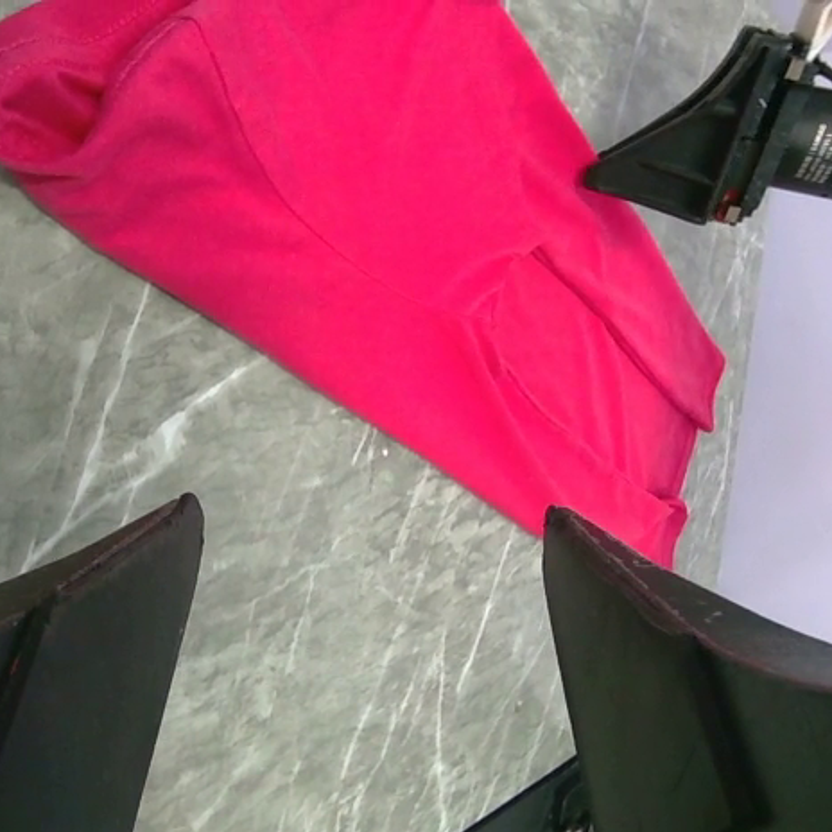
### What's the along-axis gap between the gripper tips and the fabric at (341, 174) in centimeters? A rough figure will do. Answer in a sentence.
The forward distance from the fingertips along the gripper's pointing direction to the fabric at (341, 174) is 20 centimetres.

### left/right distance from the fingertips to the fabric at (341, 174)
I need it in centimeters. A rough figure will do. Answer in a sentence.
Measured sideways from the fingers, the position of the fabric at (341, 174) is 2 centimetres left.

